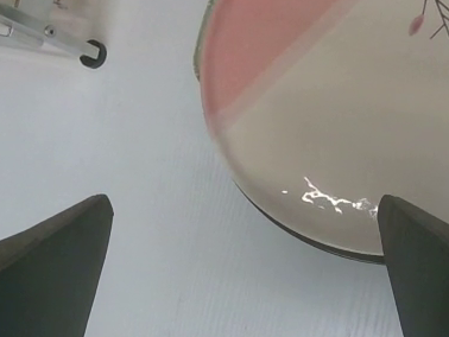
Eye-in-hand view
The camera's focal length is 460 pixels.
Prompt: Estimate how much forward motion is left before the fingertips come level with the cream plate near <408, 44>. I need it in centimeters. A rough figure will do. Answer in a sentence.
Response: Counting only the direction the gripper points, the cream plate near <408, 44> is ahead of the jaw tips by 13 centimeters.

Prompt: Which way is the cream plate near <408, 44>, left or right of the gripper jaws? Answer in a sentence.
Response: The cream plate near <408, 44> lies to the gripper's right.

